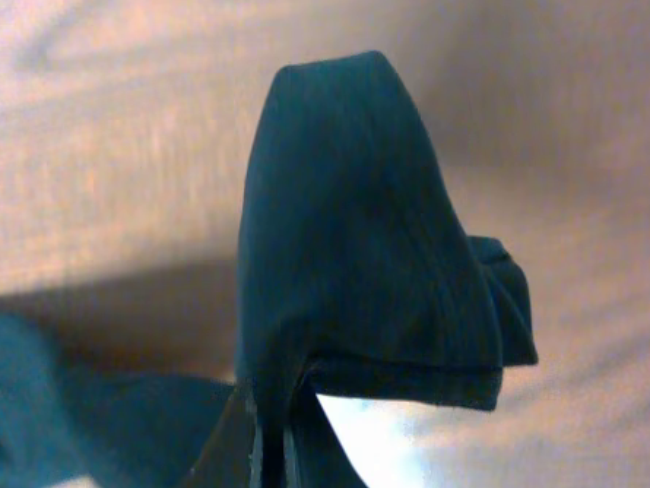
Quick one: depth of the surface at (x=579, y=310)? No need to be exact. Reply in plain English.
The distance between the lens and the surface at (x=579, y=310) is 21 centimeters.
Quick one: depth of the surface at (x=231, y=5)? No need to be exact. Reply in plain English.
The distance between the lens and the surface at (x=231, y=5) is 26 centimeters.
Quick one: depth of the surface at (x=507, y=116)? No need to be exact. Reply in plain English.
The distance between the lens and the surface at (x=507, y=116) is 23 centimeters.
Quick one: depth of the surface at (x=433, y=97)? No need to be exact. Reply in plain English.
The distance between the lens and the surface at (x=433, y=97) is 23 centimeters.
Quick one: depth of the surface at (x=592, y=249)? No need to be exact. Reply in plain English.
The distance between the lens and the surface at (x=592, y=249) is 21 centimeters.
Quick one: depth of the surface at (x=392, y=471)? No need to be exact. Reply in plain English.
The distance between the lens and the surface at (x=392, y=471) is 22 centimeters.
